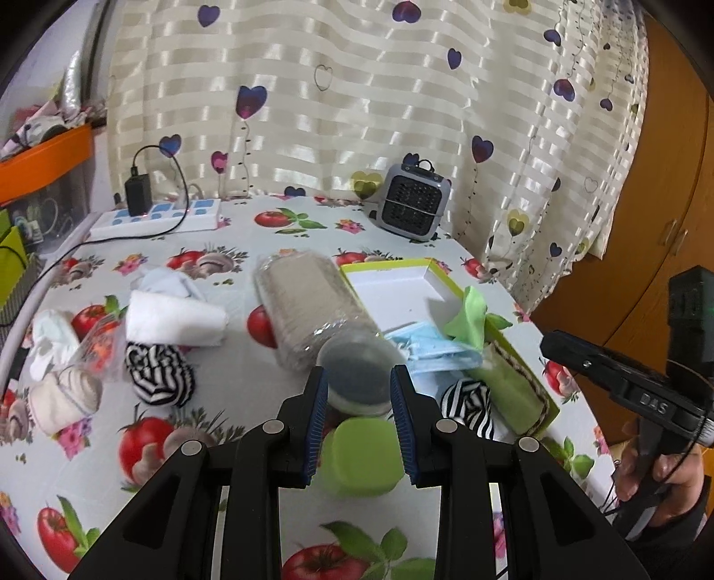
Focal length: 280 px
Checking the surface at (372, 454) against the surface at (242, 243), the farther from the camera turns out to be the surface at (242, 243).
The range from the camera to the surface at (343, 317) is 22.4 cm.
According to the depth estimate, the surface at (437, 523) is 16.3 cm from the camera.
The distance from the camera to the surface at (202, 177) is 45.0 cm.
